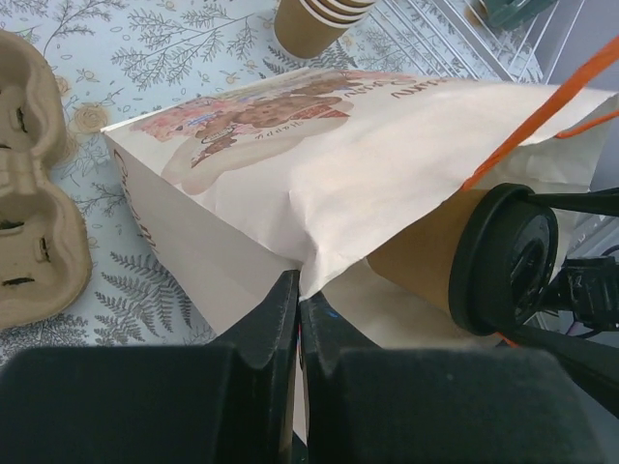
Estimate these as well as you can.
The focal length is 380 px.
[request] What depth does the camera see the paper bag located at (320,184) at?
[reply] 14cm
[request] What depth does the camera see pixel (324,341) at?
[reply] 8cm
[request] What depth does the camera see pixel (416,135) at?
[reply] 16cm
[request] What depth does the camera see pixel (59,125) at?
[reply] 28cm
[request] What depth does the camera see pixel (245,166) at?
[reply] 16cm
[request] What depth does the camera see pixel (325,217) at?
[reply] 13cm
